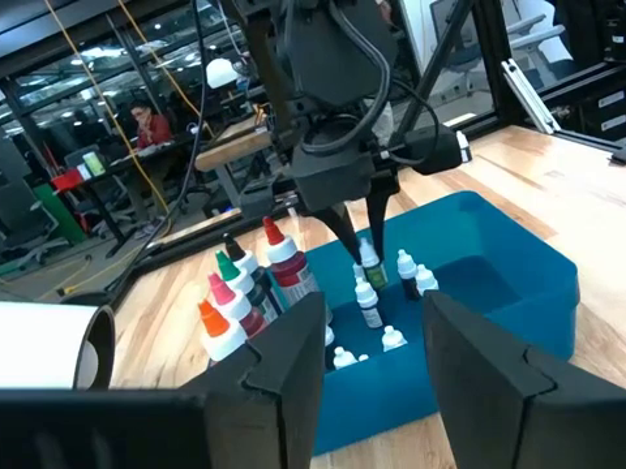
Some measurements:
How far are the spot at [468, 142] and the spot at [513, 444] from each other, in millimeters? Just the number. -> 747
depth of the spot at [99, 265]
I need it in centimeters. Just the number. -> 314.5
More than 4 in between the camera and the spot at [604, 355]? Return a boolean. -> True
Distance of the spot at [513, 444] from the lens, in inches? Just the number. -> 2.3
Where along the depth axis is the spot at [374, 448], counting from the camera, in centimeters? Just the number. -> 27.5
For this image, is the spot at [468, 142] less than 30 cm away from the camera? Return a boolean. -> False
